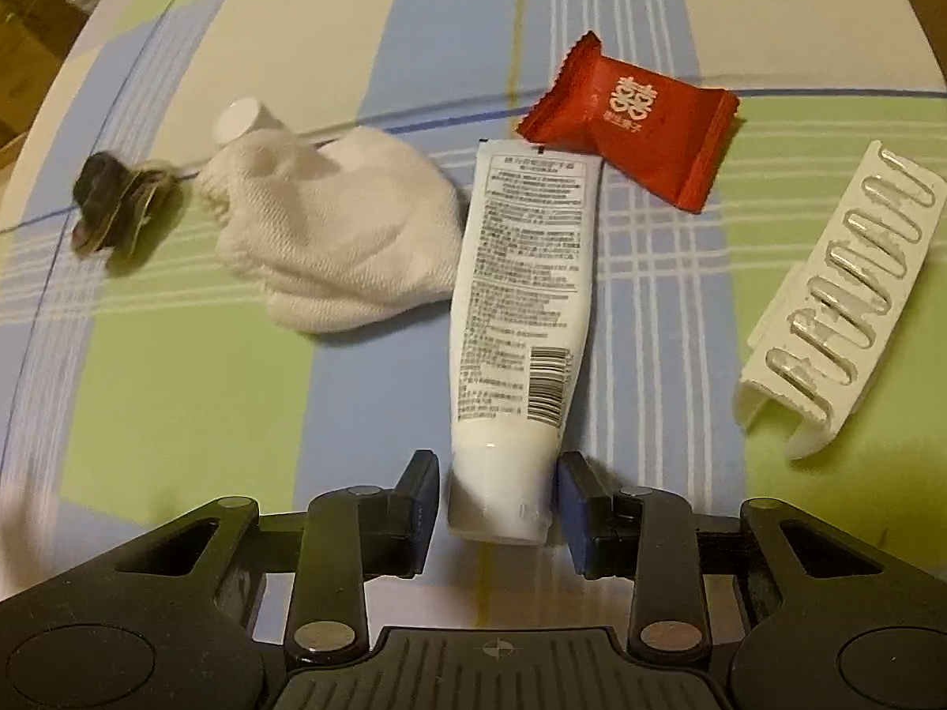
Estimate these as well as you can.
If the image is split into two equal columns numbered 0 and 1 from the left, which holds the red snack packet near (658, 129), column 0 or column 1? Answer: column 1
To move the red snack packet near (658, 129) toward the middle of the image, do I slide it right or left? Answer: left
